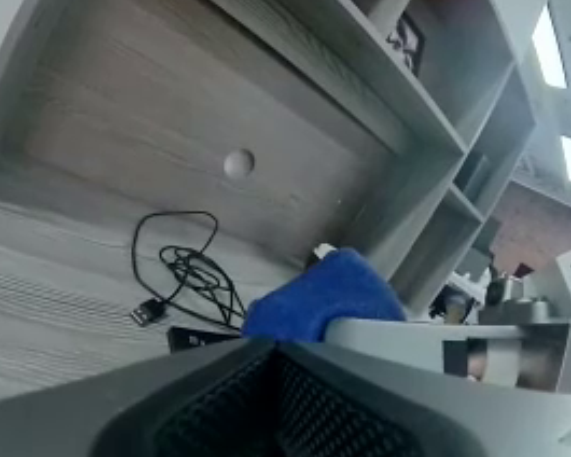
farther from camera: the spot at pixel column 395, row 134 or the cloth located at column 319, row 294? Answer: the spot at pixel column 395, row 134
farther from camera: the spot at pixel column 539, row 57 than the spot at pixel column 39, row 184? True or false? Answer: true
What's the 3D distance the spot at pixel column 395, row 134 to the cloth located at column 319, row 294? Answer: about 495 mm
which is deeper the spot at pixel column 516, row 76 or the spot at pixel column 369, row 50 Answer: the spot at pixel column 516, row 76
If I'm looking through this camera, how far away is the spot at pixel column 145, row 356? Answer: about 209 mm
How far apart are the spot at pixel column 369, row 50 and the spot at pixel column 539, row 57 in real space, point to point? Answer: about 2517 mm
